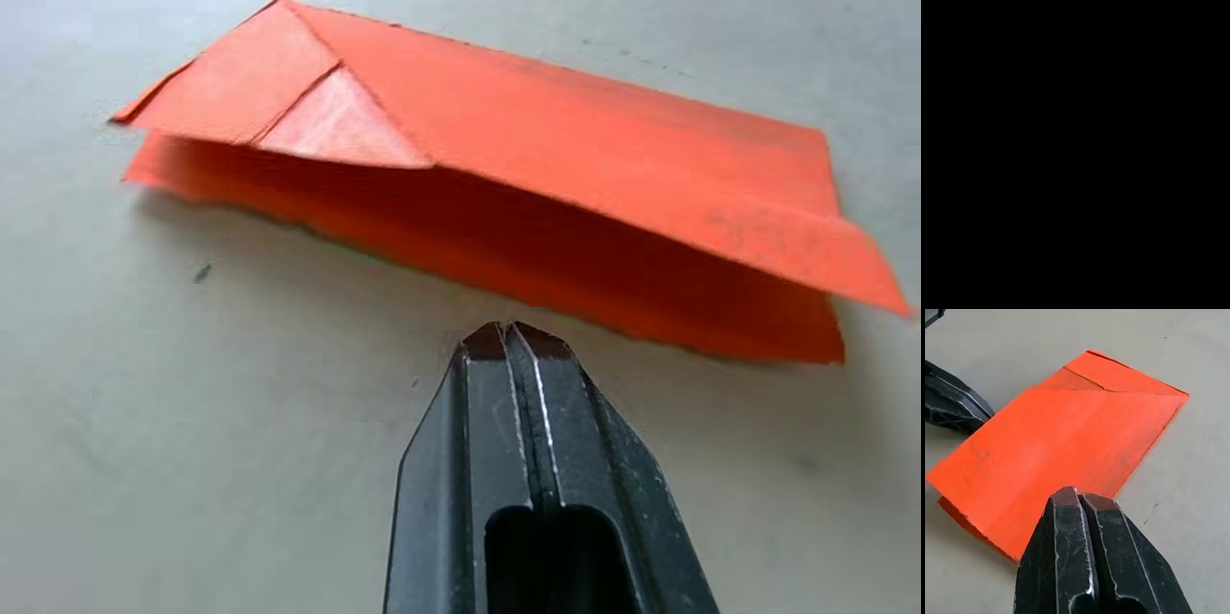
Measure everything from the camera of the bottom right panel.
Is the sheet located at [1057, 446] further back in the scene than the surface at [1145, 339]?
No

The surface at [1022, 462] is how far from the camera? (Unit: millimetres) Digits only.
166

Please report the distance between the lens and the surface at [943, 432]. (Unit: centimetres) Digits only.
19.9

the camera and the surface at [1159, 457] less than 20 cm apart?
Yes

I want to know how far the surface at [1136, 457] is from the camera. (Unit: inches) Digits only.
6.8

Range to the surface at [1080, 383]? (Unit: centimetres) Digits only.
20.1

